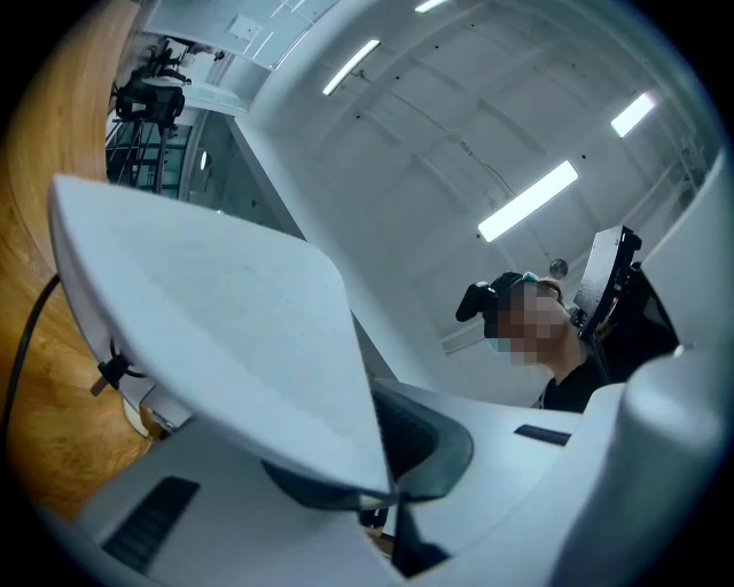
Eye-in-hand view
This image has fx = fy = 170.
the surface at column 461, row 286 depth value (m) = 2.187
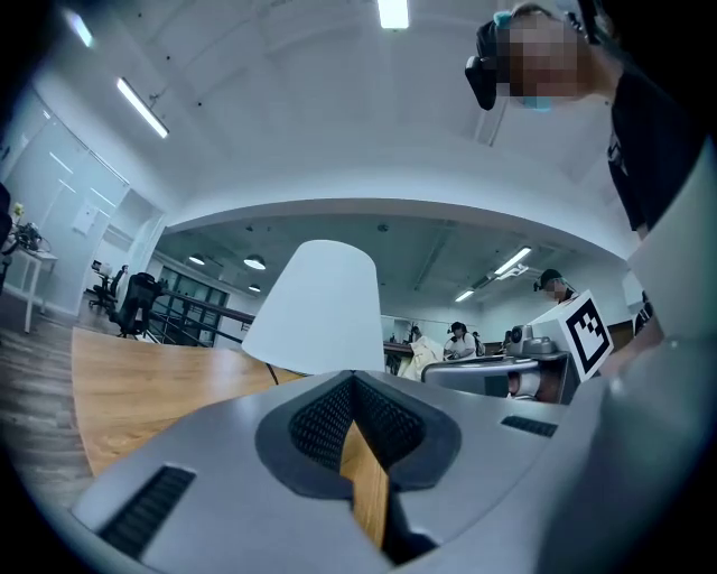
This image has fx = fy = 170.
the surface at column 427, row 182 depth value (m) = 1.334
